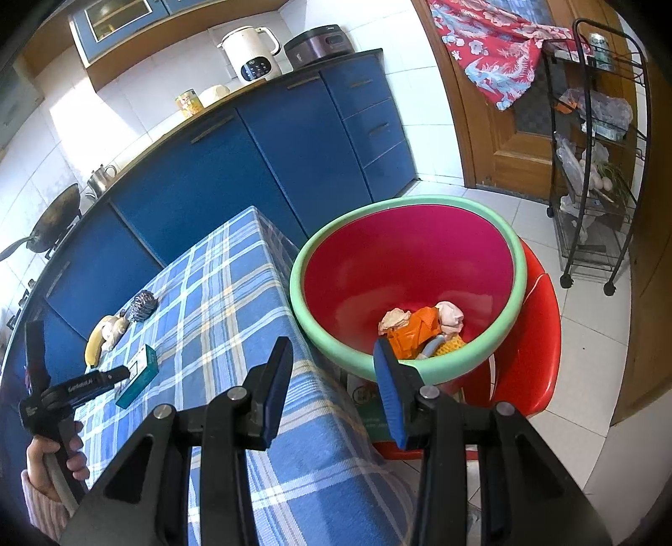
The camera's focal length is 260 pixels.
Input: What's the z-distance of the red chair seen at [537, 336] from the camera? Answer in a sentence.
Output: From the viewpoint of this photo, the red chair seen at [537, 336] is 19.4cm away.
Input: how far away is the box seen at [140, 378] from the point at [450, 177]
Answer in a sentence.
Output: The actual distance between the point at [450, 177] and the box seen at [140, 378] is close to 144.3cm.
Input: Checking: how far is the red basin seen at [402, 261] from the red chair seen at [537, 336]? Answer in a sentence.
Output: Measured point to point, the red basin seen at [402, 261] and the red chair seen at [537, 336] are 23.4cm apart.
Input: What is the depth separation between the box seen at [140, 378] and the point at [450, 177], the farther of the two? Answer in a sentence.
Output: The additional distance from the camera to the point at [450, 177], beyond the box seen at [140, 378], is 95.9cm.
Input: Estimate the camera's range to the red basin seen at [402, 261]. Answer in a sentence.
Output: The estimated depth of the red basin seen at [402, 261] from the camera is 39.0cm.
